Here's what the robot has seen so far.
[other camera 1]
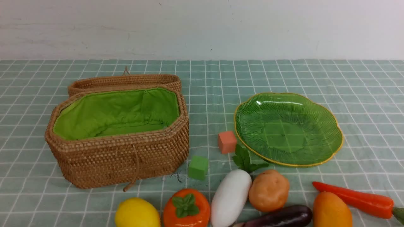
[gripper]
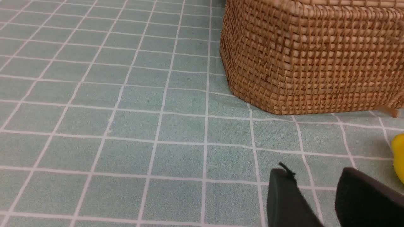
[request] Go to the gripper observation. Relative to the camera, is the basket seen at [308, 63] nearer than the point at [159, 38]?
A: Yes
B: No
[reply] A
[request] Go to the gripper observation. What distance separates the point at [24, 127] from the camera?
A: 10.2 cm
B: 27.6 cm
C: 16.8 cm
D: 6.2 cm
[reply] B
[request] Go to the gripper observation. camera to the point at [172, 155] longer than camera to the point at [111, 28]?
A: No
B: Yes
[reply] A
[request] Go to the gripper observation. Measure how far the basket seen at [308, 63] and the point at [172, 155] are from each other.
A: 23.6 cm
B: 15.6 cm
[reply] B
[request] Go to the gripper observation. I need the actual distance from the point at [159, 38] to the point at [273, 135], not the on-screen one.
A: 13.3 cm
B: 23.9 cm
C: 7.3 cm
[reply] B
